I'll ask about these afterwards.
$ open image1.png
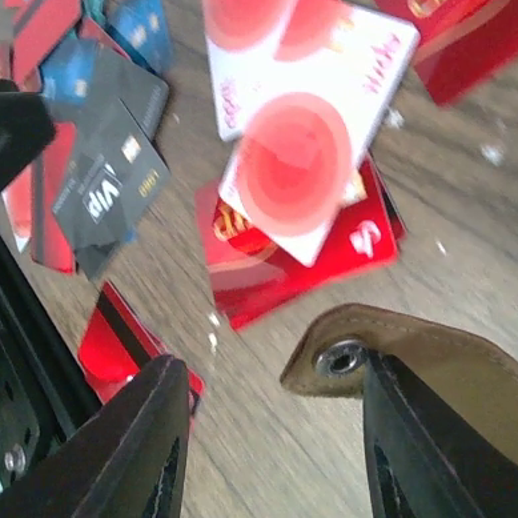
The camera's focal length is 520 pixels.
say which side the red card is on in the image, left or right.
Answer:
left
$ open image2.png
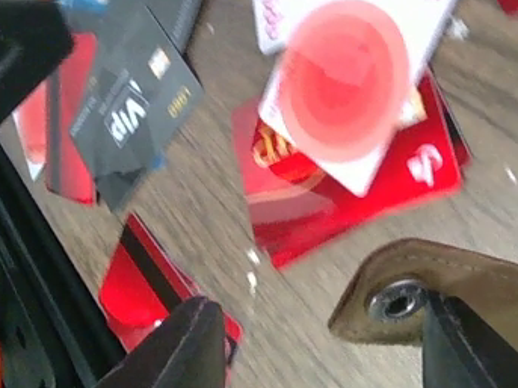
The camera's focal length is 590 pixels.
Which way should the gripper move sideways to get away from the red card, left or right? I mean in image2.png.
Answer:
right
